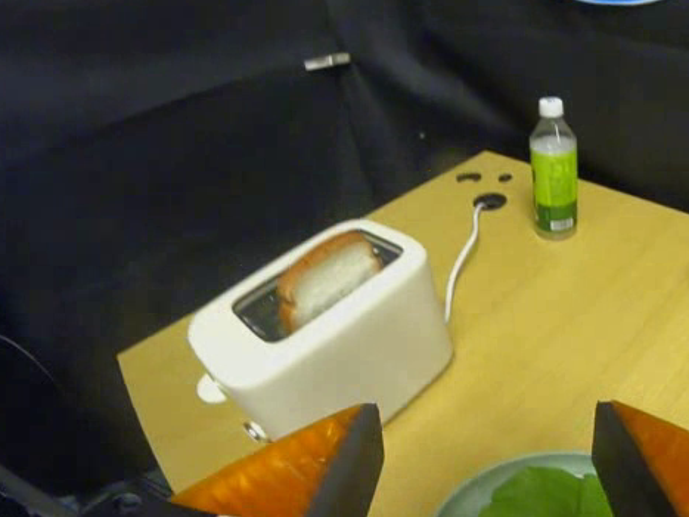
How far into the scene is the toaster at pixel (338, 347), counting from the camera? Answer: 36.6 cm
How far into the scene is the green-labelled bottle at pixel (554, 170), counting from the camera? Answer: 55.7 cm
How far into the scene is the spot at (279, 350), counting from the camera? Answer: 34.4 cm
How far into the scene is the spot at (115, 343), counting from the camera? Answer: 97.9 cm
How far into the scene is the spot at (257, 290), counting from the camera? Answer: 41.8 cm
